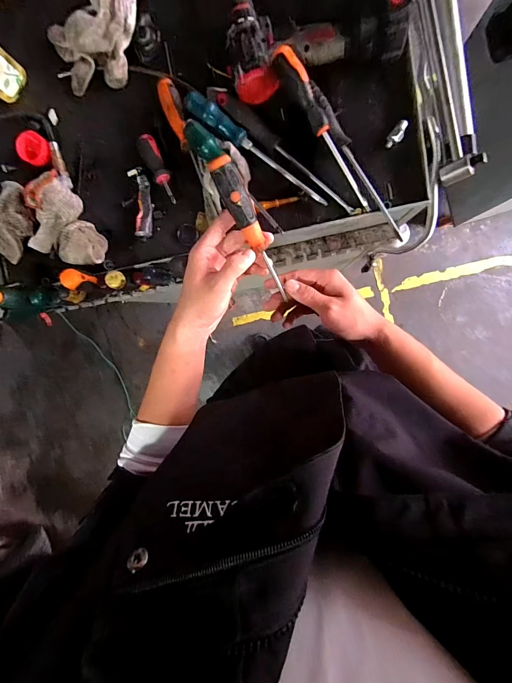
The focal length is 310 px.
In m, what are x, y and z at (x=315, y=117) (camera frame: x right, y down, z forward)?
(0.078, -0.294, 0.408)

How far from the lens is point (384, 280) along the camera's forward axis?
1.402 metres

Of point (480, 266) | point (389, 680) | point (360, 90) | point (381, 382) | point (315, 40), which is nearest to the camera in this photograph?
point (389, 680)

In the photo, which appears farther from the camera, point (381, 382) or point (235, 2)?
point (235, 2)

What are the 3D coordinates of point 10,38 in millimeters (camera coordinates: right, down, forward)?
(-398, -491, 505)

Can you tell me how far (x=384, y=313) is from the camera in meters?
1.427

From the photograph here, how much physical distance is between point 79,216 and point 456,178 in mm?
573

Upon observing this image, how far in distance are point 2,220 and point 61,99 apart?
8.77 inches

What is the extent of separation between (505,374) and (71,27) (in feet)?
6.089

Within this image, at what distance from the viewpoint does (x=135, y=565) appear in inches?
7.98

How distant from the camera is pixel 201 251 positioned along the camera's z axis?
0.347 m

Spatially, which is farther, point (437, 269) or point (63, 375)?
point (63, 375)

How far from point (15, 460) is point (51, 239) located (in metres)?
1.782

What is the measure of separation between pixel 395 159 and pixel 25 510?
229.6 centimetres

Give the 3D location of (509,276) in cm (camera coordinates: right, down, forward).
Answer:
(110.3, -28.2, 135.5)

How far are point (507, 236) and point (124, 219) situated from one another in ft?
5.110

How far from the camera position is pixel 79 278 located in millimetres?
462

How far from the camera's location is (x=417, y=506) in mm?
177

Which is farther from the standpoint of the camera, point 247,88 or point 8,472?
point 8,472

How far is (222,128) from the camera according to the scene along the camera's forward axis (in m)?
0.439

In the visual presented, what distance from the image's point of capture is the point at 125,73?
0.477m

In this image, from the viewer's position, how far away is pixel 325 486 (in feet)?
0.599

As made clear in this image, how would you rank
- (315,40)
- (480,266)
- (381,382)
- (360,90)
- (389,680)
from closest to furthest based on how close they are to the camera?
(389,680), (381,382), (315,40), (360,90), (480,266)
